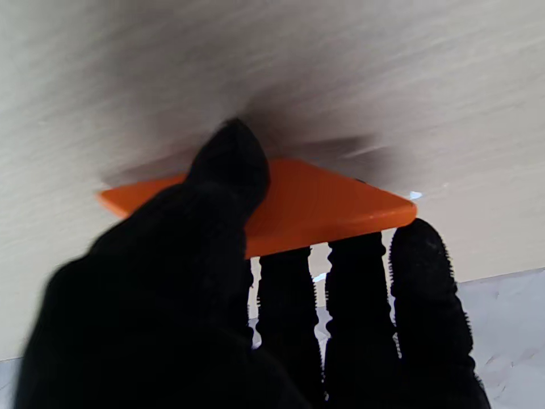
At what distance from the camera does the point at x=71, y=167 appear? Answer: 10.6 centimeters
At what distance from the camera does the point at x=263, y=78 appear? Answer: 8.2 centimeters
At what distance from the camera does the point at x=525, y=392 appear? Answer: 31.6 centimeters
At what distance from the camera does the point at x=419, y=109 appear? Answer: 9.3 centimeters
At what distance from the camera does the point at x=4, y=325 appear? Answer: 28.1 centimeters
